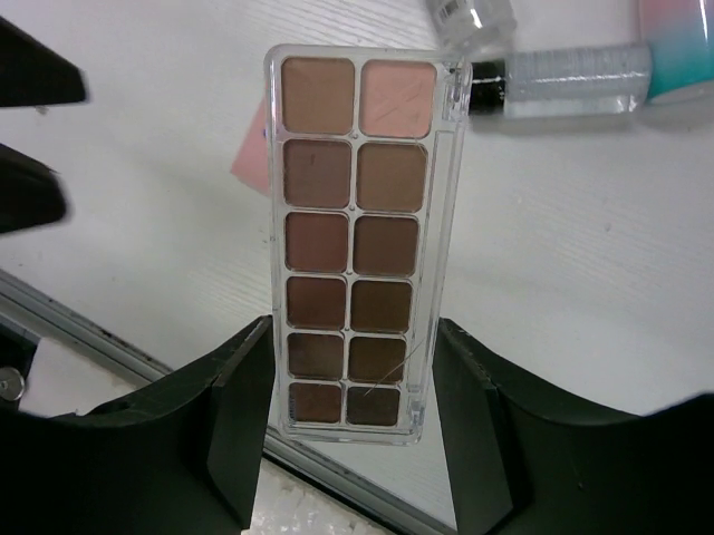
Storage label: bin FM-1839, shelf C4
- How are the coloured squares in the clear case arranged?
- They are laid out in a grid of two columns and six rows.
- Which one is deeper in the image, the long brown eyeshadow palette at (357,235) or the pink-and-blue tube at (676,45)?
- The pink-and-blue tube
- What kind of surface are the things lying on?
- a white tabletop
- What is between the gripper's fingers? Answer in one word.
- palette
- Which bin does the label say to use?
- FM-1839
